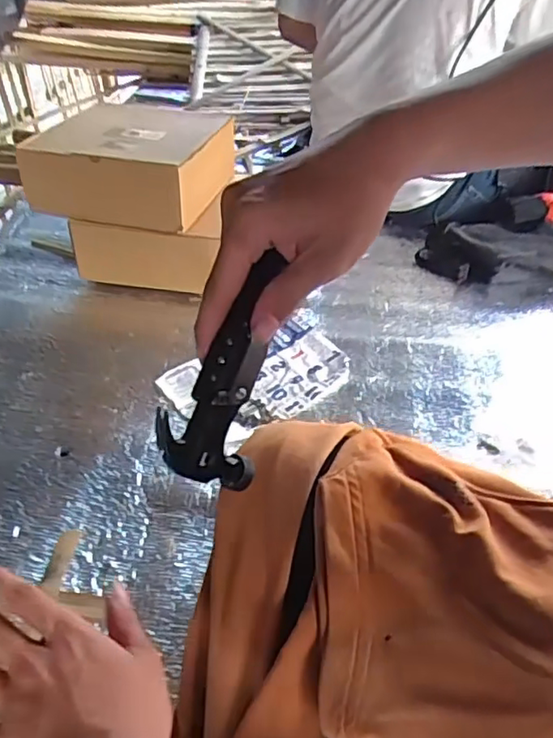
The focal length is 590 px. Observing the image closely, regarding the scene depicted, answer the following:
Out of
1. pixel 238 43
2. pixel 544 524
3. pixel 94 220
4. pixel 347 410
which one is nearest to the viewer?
pixel 544 524

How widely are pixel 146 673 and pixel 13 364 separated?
54.2 cm

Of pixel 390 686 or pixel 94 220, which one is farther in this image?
pixel 94 220

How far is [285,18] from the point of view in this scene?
1.082m

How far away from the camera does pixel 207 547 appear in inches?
24.13

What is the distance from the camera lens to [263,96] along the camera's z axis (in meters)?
1.597

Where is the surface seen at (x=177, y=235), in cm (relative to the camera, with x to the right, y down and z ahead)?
(-14.5, -19.6, 86.6)

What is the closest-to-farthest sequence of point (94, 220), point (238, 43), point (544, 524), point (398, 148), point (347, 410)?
point (398, 148) → point (544, 524) → point (347, 410) → point (94, 220) → point (238, 43)

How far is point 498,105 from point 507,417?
498mm

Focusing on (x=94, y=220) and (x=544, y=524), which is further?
(x=94, y=220)

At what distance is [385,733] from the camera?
0.331 metres

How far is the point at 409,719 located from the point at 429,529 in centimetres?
11.5

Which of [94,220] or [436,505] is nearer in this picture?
[436,505]

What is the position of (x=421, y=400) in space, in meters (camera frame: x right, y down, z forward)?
(0.190, 0.041, 0.775)

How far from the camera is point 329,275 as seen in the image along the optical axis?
1.063 feet

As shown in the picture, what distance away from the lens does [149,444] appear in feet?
2.271

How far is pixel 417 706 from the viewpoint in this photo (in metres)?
0.333

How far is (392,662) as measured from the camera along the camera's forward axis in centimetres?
35.5

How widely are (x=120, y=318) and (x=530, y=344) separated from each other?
60.7 cm

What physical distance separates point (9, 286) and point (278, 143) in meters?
0.726

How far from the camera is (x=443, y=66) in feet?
3.078

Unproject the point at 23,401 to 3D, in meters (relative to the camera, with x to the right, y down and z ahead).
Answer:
(-0.312, 0.041, 0.730)

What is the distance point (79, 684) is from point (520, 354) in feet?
2.300
